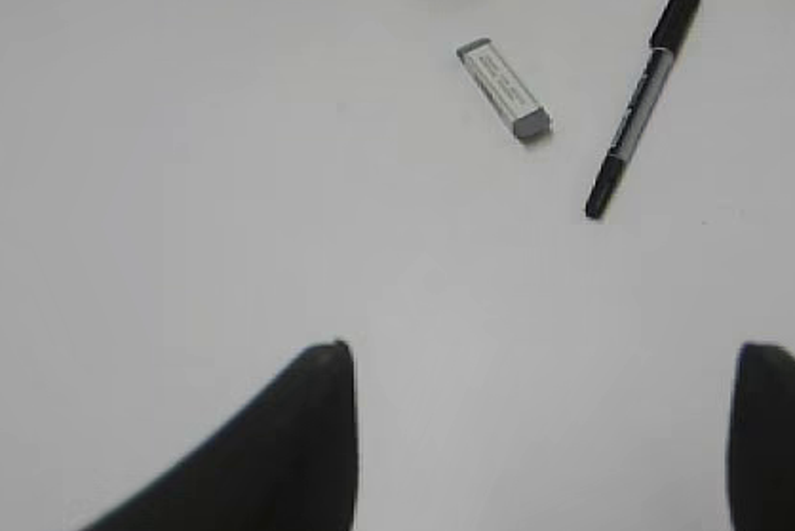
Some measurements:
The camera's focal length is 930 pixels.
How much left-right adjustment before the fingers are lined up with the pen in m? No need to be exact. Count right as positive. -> 0.05
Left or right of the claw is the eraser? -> left
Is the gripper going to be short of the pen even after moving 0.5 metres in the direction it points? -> no
